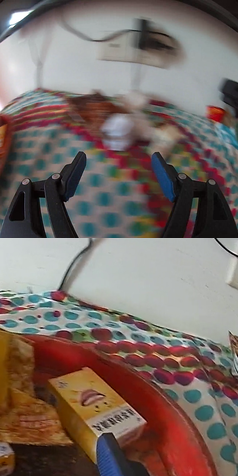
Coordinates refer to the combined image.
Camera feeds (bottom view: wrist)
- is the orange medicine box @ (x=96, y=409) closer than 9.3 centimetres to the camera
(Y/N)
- N
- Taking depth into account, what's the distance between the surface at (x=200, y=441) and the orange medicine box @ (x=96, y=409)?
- The segment joining the surface at (x=200, y=441) and the orange medicine box @ (x=96, y=409) has a length of 9.8 centimetres.
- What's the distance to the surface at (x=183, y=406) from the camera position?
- The surface at (x=183, y=406) has a depth from the camera of 31.6 centimetres.
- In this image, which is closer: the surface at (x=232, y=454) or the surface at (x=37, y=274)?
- For the surface at (x=232, y=454) versus the surface at (x=37, y=274), closer to the camera is the surface at (x=232, y=454).
